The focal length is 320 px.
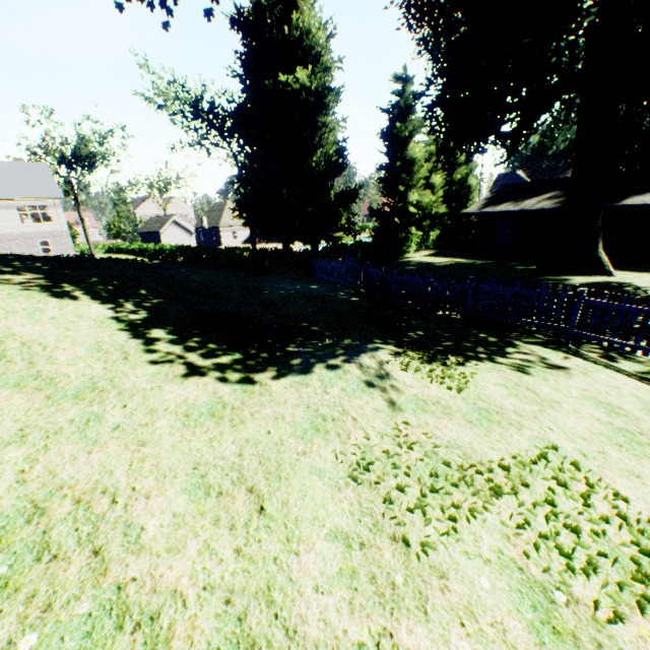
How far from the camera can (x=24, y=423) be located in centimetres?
384

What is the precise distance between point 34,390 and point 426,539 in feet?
17.2

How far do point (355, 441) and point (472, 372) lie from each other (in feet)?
10.1

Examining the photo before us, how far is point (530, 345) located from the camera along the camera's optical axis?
7.55m

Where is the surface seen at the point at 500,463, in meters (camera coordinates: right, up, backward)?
(1.97, -1.56, -3.65)

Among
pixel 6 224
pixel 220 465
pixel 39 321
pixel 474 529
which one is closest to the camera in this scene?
pixel 474 529

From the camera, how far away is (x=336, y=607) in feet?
7.60

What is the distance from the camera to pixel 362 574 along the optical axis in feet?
8.32

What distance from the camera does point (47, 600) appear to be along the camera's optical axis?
2207mm

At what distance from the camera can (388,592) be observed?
7.92 feet

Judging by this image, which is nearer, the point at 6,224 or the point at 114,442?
the point at 114,442

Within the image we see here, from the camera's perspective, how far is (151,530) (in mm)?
2729

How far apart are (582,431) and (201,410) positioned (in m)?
5.26

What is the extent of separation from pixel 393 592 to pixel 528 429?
3041mm

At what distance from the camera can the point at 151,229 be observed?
52688mm

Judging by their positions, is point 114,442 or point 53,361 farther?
point 53,361

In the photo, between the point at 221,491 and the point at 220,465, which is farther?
the point at 220,465

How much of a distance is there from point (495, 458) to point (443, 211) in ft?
120

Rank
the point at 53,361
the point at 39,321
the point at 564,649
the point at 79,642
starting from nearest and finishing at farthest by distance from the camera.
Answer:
the point at 79,642 → the point at 564,649 → the point at 53,361 → the point at 39,321

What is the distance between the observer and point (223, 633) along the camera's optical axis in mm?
2154

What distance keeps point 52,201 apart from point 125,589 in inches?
1890

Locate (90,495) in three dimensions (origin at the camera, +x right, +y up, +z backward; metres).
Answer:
(-2.17, -1.58, -3.02)

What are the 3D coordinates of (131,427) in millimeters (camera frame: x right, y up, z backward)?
(-2343, -1236, -3936)
